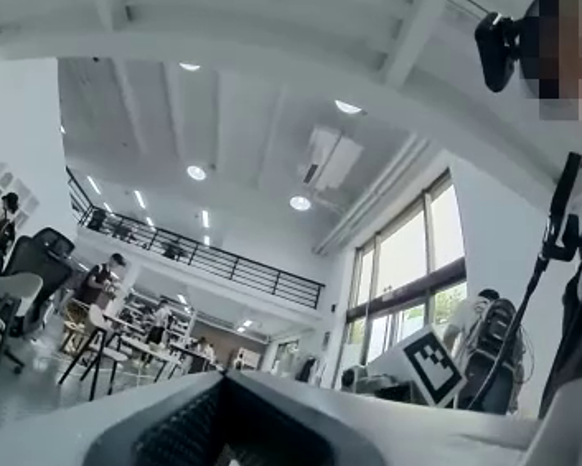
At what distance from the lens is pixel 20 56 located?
1132 mm

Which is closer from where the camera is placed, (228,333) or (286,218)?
(228,333)

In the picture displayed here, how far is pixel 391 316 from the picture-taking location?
171.66 inches

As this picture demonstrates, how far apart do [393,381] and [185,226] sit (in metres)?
6.980

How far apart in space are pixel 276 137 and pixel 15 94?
5007 millimetres

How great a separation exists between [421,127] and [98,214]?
24.458 ft

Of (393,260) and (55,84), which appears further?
(393,260)

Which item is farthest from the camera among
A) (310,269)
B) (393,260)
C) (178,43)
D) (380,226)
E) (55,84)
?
(310,269)

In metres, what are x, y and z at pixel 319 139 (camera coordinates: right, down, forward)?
(0.606, -1.874, 4.986)

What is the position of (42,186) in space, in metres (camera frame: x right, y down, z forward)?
(-4.027, -0.878, 2.763)

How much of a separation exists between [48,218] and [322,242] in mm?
6520

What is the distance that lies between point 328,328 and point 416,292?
2532mm

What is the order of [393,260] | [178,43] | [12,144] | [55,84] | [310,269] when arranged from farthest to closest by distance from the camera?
[310,269]
[393,260]
[55,84]
[12,144]
[178,43]

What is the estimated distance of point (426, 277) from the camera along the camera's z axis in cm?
380.4

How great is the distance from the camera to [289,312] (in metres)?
6.256

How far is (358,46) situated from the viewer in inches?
56.01

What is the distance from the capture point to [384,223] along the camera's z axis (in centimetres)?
575.2

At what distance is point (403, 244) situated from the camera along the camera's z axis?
4961 mm

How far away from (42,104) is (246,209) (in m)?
5.303

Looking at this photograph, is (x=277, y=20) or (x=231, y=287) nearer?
(x=277, y=20)

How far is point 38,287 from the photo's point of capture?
101.3cm

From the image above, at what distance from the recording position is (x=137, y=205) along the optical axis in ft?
20.347

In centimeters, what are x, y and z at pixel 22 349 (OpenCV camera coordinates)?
(-255.3, 117.1, 135.1)
